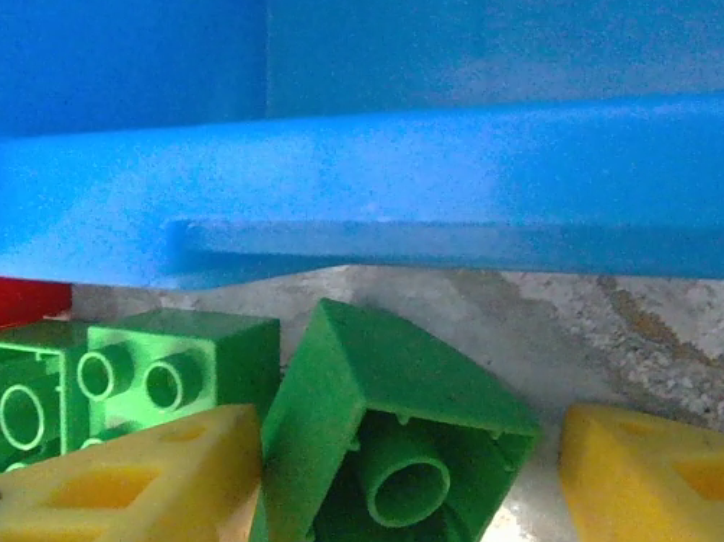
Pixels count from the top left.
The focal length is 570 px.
[request] If I poke the right side of the green brick near [157, 366], as seen in the image, does it move closer to the green lego near [395, 444]?
[reply] no
[request] If you traced a finger across the picture starting from its right side, would it hit the green lego near [395, 444] after the green brick near [157, 366]?
[reply] no
